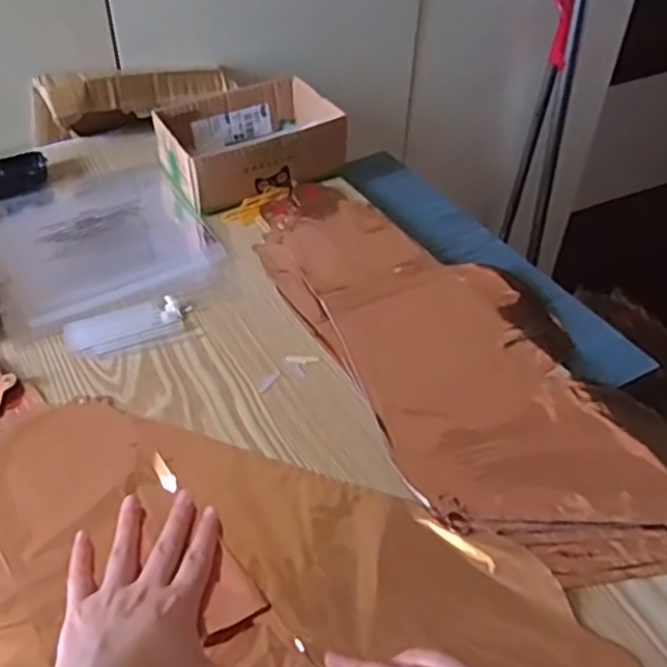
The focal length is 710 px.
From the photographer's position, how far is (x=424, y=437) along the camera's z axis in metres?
0.548

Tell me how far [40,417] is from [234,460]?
16.3 cm

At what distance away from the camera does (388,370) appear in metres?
0.593

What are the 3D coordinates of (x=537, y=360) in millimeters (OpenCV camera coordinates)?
(166, 21, 621)

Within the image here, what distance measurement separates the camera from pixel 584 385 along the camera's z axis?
61.1 cm

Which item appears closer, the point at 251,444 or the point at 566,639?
the point at 566,639

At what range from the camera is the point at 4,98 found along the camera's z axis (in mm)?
801

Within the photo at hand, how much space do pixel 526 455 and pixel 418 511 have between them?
0.311ft

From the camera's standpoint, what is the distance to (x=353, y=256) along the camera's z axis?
689mm

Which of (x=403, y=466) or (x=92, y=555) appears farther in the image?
(x=403, y=466)

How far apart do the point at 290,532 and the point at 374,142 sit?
0.825 meters

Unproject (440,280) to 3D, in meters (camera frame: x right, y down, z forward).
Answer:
(0.098, -0.051, 0.678)

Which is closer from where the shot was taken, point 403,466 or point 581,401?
point 403,466

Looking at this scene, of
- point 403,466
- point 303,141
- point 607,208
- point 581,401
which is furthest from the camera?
point 607,208

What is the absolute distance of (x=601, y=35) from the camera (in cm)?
143.7

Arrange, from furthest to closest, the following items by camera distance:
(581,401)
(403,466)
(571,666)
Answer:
(581,401) → (403,466) → (571,666)

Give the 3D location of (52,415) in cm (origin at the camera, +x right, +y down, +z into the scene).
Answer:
(-22.5, 6.6, 55.1)

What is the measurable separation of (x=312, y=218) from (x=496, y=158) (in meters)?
0.762

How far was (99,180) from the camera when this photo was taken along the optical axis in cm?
81.1

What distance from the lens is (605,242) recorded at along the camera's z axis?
2.435 meters

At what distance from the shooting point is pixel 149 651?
39.7 centimetres

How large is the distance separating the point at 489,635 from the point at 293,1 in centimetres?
89.2

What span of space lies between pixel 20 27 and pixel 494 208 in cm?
97.0
